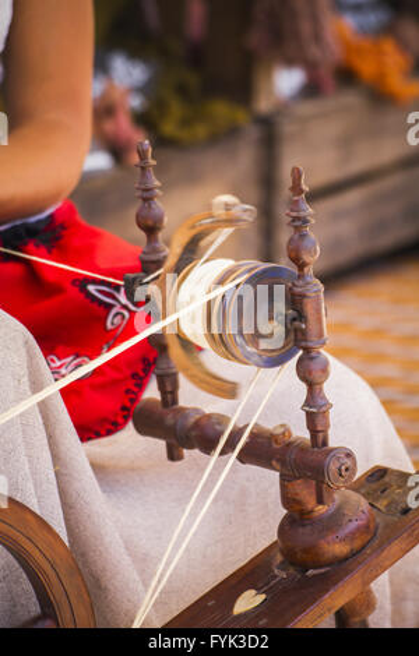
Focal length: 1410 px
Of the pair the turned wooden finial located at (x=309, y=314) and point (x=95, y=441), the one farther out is point (x=95, y=441).
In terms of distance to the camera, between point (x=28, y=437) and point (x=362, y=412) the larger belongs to point (x=362, y=412).
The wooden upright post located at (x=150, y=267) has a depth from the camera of one hundred thirty centimetres.
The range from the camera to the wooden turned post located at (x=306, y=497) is one hundred twenty-five centimetres.
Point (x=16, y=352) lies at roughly one hundred eighteen centimetres from the camera.
